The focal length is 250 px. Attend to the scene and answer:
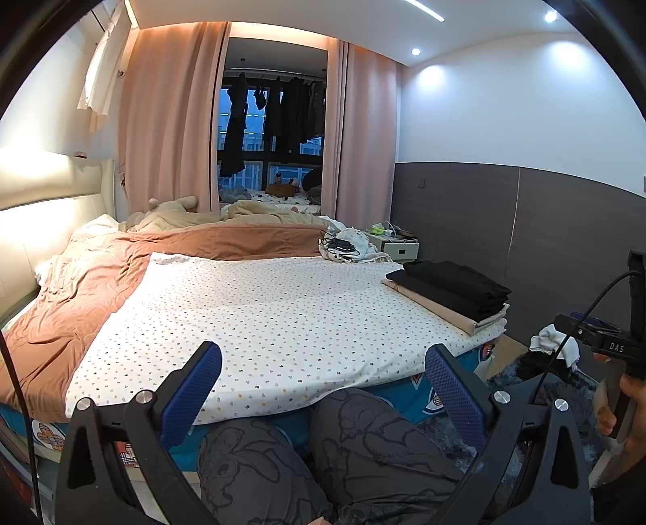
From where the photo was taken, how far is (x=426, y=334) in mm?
562

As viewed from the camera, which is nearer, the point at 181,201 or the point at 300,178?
the point at 181,201

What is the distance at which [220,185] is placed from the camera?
7.329 ft

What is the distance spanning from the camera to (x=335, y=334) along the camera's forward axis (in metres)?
0.55

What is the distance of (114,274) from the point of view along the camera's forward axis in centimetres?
72.8

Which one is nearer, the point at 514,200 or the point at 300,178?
the point at 514,200

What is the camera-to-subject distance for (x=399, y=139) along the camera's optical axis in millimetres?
2125

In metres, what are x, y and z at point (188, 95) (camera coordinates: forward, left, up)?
(1.331, 1.041, 1.368)

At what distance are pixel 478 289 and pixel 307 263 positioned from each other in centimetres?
71.0

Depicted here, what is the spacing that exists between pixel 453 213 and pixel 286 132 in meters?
1.67

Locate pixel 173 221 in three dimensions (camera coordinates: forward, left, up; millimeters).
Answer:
(1224, 870, 300)

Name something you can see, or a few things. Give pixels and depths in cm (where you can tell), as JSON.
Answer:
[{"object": "white dotted sheet", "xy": [274, 315], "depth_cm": 62.1}, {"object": "white cloth", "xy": [363, 247], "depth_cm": 127.6}, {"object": "brown quilt", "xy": [80, 291]}]

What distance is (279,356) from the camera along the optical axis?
46.3 centimetres

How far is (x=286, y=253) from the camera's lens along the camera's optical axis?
3.993 ft

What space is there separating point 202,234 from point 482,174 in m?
1.77

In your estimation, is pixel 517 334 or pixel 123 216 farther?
pixel 123 216

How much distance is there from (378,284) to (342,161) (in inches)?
54.84

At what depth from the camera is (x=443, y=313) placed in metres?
0.65
